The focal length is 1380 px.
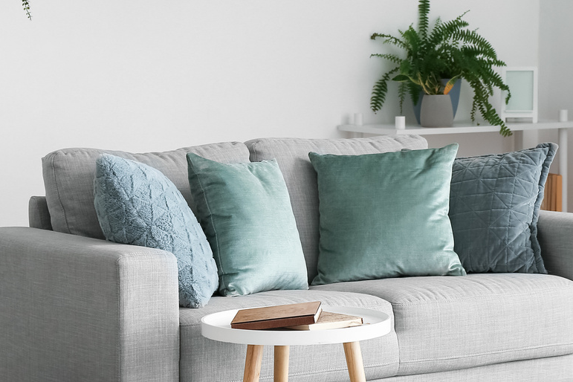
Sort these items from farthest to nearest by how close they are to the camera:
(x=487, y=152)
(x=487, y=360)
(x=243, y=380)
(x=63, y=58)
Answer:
(x=487, y=152) > (x=63, y=58) > (x=487, y=360) > (x=243, y=380)

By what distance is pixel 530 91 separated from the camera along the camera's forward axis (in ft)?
18.5

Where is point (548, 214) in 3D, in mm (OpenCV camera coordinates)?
(767, 68, 4003)

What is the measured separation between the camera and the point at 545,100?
19.9 feet

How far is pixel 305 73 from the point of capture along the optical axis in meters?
5.41

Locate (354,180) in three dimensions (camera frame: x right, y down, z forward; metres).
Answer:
(0.19, -0.03, 3.89)

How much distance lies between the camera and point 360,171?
3907 millimetres

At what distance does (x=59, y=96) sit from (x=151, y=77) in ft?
1.18

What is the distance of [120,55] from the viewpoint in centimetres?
501

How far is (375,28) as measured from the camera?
5572mm

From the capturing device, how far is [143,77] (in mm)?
5064

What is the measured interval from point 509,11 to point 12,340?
312 centimetres

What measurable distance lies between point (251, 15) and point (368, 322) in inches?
98.2

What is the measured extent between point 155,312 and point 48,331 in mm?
378

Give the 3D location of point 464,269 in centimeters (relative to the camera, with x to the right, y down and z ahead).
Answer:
(50, 22, 389)

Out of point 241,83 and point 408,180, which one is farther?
point 241,83

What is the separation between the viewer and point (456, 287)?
142 inches

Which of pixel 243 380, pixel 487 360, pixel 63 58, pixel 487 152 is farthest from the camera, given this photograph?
pixel 487 152

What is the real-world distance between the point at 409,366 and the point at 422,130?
6.82ft

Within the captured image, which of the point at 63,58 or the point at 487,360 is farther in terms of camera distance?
the point at 63,58

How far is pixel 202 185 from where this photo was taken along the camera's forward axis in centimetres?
365

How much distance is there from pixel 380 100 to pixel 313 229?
167 centimetres
